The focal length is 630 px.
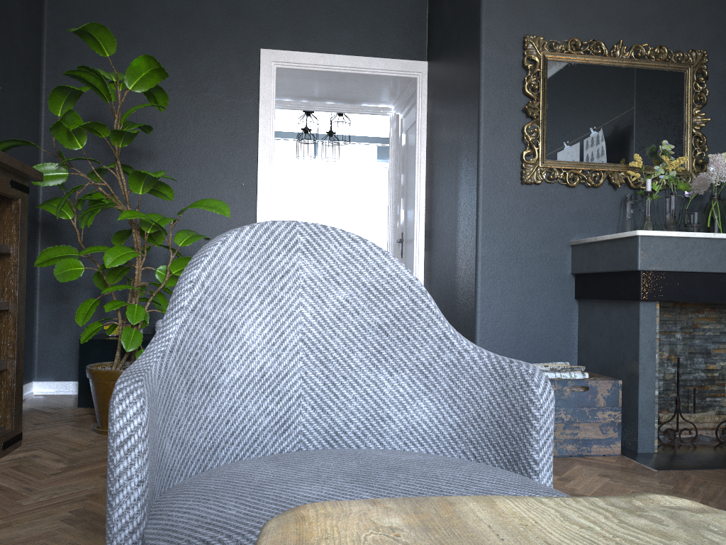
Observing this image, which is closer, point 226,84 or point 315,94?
point 226,84

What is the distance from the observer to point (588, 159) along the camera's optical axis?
3297mm

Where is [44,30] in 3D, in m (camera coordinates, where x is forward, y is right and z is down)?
(3.99, -2.02, -1.59)

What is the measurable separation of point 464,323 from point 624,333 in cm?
83

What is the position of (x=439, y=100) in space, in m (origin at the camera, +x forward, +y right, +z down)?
(4.00, 0.49, -1.16)

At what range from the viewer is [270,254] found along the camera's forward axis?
1.11 metres

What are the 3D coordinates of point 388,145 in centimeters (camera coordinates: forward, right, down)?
(895, 36, -196)

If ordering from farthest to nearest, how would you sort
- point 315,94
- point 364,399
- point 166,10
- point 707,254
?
point 315,94, point 166,10, point 707,254, point 364,399

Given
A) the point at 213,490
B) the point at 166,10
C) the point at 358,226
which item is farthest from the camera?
the point at 358,226

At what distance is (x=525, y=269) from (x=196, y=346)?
8.39ft

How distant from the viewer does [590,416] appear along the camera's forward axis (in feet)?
8.77

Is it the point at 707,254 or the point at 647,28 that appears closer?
the point at 707,254

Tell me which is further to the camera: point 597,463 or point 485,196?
point 485,196

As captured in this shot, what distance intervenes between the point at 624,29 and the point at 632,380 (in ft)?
6.17

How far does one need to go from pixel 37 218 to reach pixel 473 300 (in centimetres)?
276

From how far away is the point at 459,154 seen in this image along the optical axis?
11.7 feet

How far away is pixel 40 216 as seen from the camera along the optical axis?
13.0ft

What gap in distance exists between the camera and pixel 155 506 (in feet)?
2.64

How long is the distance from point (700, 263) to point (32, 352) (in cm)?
377

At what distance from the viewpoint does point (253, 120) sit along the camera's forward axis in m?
4.18

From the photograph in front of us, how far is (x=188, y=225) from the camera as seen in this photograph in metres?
4.11

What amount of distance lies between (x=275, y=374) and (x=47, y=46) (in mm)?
3826

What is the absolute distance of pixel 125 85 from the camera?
315 centimetres
